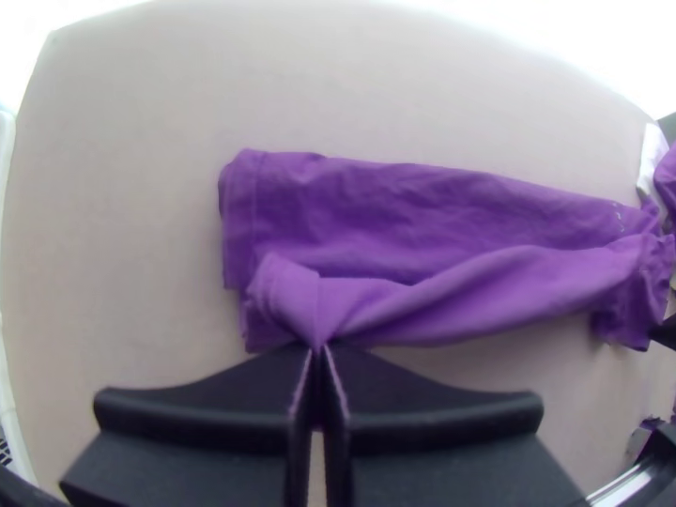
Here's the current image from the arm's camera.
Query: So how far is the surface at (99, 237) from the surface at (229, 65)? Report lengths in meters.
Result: The distance is about 0.195 m.
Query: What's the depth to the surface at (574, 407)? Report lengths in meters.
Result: Maybe 0.300 m.
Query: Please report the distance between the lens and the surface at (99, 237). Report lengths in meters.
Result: That's 0.219 m.
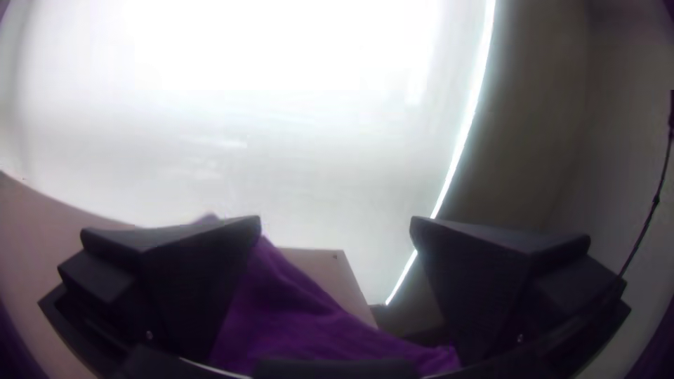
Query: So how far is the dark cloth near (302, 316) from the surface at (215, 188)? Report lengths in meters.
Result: The distance is about 0.367 m.
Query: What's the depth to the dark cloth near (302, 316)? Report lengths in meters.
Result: Maybe 0.158 m.
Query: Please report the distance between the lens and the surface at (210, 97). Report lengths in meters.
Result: That's 0.387 m.
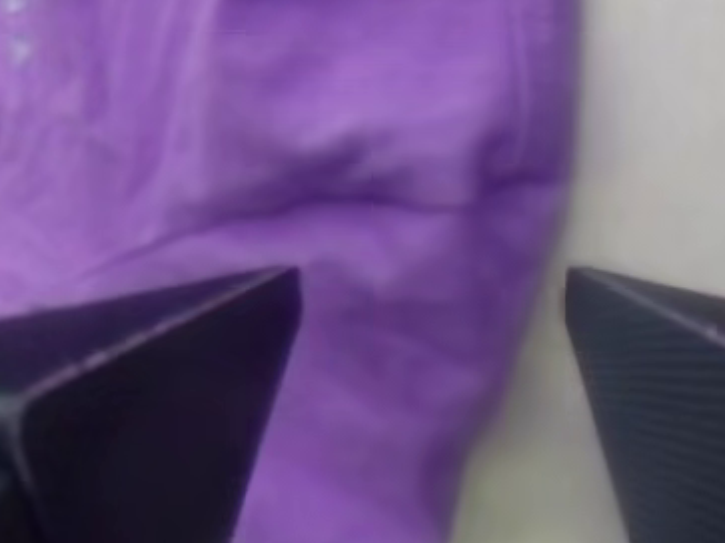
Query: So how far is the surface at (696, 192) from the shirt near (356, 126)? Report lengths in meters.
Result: The distance is about 0.061 m.
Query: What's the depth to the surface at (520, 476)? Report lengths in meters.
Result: Maybe 0.160 m.
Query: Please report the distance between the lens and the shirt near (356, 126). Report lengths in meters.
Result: That's 0.111 m.
